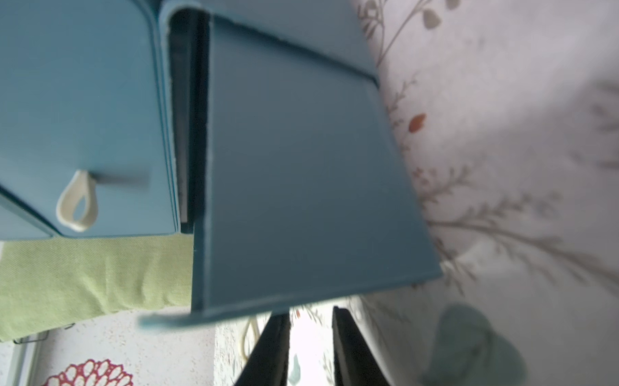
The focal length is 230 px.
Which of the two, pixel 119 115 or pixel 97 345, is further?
pixel 97 345

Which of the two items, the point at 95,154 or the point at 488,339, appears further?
the point at 95,154

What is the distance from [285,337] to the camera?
0.280 feet

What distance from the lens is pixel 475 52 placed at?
0.064 meters

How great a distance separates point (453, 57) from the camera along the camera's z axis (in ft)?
0.227

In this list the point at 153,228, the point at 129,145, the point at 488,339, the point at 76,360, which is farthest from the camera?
the point at 76,360

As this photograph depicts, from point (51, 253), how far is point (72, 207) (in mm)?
489

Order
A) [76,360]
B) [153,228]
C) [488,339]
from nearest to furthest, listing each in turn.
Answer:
[488,339] → [153,228] → [76,360]

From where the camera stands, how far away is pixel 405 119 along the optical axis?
3.32 inches

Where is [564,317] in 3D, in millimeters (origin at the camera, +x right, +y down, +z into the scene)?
(53, 24, 47)

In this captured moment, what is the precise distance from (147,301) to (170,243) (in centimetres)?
10.9

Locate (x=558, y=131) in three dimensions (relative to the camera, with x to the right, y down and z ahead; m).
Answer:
(0.053, -0.012, 0.049)

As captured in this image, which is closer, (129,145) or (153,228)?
(129,145)

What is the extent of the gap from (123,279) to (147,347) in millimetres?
274

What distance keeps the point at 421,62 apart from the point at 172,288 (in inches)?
20.93

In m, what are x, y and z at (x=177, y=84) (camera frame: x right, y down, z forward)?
(-0.043, -0.033, 0.074)

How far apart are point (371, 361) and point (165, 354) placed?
2.454ft

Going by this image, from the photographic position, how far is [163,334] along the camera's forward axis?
1.996 feet

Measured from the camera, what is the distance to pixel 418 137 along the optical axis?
0.261 feet

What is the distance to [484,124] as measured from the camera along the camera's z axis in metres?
0.062

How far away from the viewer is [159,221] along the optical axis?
16.1 cm

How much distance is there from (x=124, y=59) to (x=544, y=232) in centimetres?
10.9

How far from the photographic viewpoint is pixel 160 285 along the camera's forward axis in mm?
445
